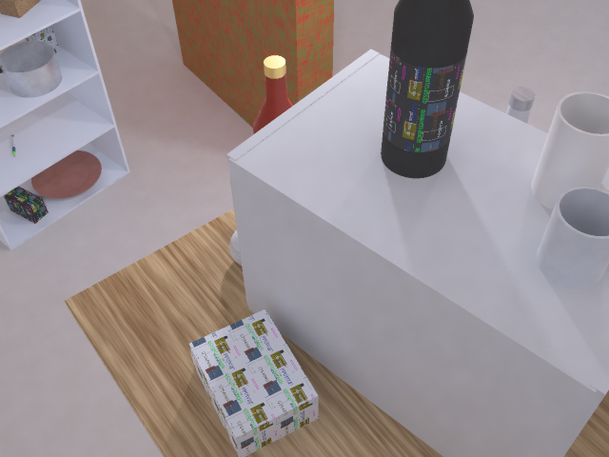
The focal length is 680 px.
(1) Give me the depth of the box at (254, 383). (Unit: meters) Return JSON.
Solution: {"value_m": 0.88}
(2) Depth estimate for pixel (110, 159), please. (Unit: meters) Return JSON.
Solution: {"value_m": 2.60}
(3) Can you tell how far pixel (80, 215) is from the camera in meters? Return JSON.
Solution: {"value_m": 2.43}
